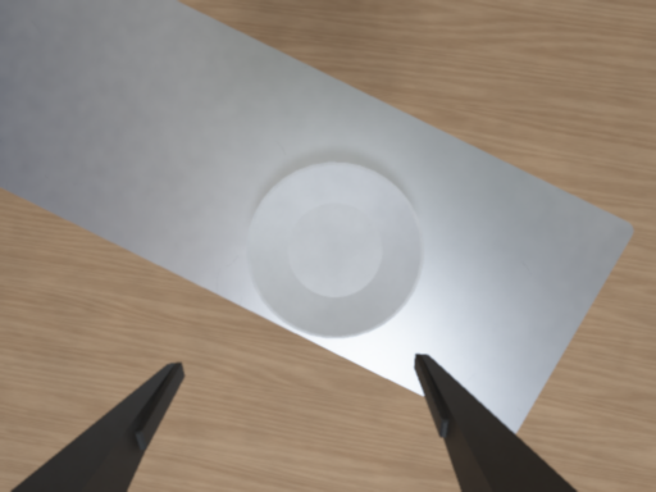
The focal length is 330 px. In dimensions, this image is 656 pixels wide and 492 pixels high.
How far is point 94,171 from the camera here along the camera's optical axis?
1.149 feet

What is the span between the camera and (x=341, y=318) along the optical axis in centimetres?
33.7

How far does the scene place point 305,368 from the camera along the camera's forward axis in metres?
0.358

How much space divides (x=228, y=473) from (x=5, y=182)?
40.0 cm

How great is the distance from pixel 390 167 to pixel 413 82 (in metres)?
0.085

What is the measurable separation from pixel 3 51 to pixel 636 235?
673mm

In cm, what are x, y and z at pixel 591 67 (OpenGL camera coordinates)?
(25.5, 17.3, -32.1)

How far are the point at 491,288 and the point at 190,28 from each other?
1.327 ft

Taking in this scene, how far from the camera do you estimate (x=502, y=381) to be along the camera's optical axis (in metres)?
0.350

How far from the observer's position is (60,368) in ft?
1.217

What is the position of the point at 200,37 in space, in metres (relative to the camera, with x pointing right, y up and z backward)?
(-0.128, 0.210, -0.334)

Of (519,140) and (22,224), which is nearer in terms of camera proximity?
(519,140)

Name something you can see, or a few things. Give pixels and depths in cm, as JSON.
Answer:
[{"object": "plate", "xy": [335, 250], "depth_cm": 34.2}]

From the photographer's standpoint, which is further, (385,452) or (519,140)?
(385,452)

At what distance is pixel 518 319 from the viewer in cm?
34.4

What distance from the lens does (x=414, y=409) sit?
35.7cm

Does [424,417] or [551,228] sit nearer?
[551,228]

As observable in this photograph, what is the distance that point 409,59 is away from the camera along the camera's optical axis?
32.7 centimetres
